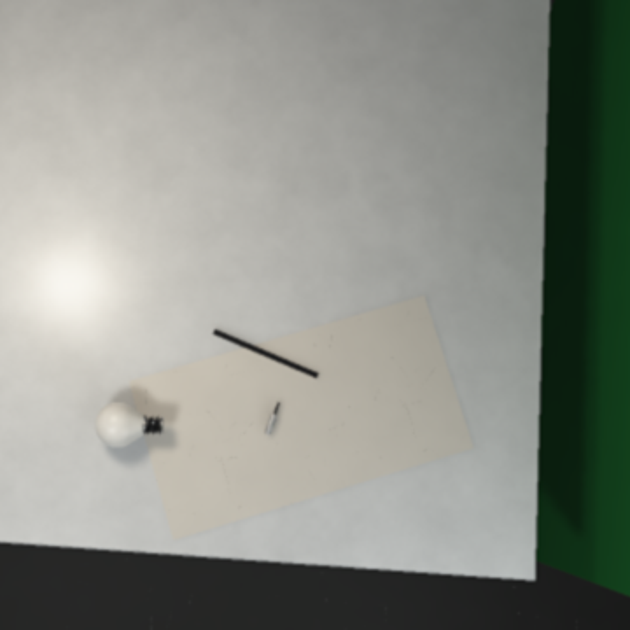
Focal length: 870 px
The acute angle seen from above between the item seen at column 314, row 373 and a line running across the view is 22°.
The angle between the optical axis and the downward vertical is 11°.
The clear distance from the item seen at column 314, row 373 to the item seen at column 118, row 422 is 5 inches.
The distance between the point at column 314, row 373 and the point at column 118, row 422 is 11 inches.
